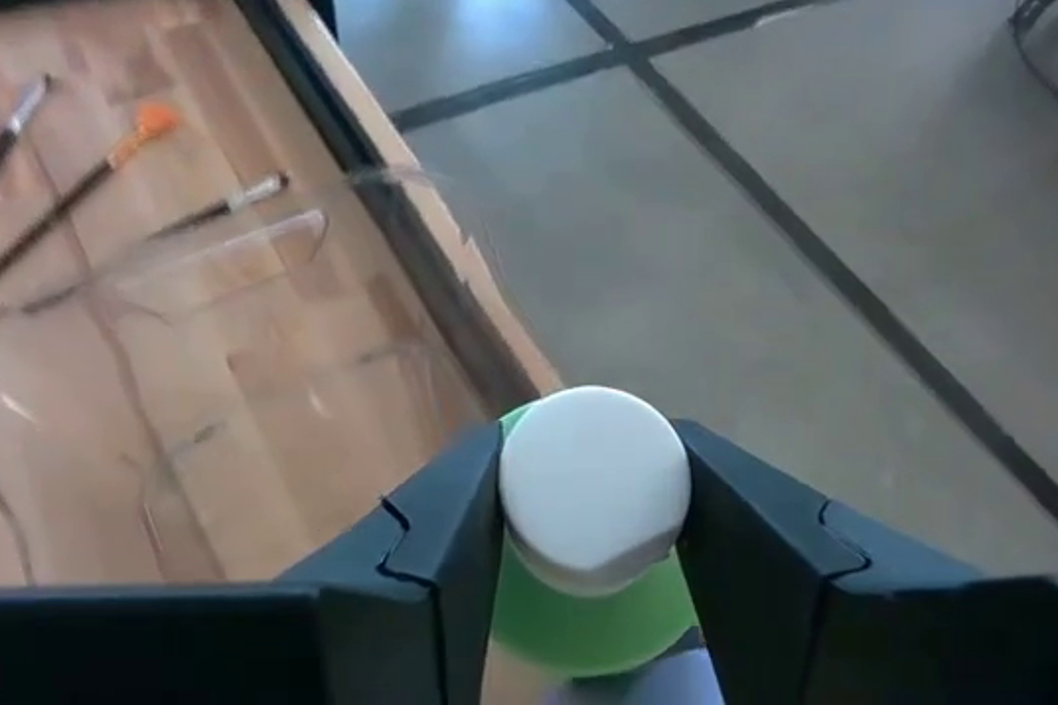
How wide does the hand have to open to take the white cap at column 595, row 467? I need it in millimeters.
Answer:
27 millimeters
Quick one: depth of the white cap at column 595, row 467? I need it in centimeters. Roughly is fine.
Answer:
9 centimeters
